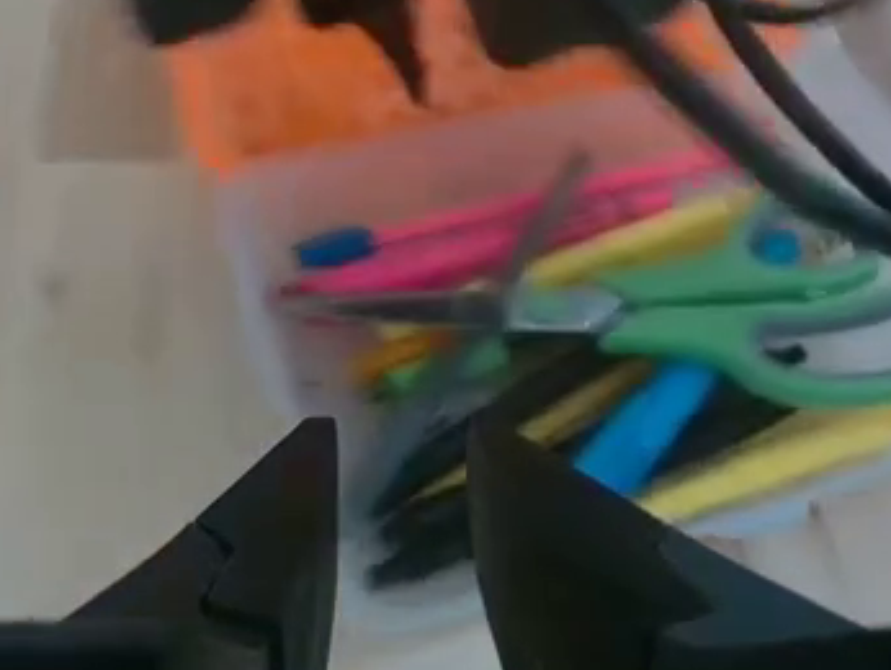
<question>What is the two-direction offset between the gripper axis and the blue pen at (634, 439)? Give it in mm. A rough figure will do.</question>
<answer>right: 75, down: 60</answer>
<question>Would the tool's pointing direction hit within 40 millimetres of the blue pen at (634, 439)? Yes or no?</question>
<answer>No</answer>
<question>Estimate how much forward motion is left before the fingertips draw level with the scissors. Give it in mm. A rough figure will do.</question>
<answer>137</answer>
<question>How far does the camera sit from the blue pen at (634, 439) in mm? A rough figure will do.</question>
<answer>234</answer>
